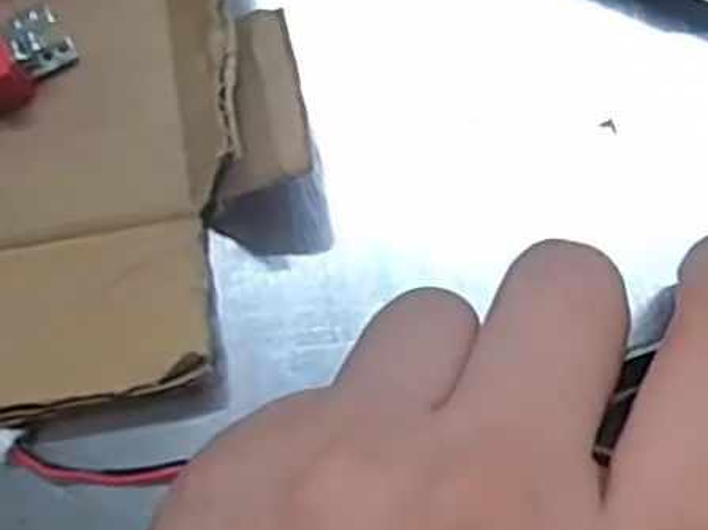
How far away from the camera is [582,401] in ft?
0.48

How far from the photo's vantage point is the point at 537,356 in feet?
0.49

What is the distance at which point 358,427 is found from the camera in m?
0.14

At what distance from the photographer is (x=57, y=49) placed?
0.21 meters

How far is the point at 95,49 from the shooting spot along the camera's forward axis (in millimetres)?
213

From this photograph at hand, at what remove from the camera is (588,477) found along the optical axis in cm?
13.6

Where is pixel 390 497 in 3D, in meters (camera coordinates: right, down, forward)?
(0.005, 0.030, 0.133)

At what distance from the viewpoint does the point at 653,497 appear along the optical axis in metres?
0.13

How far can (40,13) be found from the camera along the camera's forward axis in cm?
20.1

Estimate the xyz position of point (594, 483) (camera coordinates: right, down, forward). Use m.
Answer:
(0.033, 0.029, 0.136)

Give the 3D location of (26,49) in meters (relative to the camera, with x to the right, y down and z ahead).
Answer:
(-0.065, -0.043, 0.201)

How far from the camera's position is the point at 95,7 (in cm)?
21.3
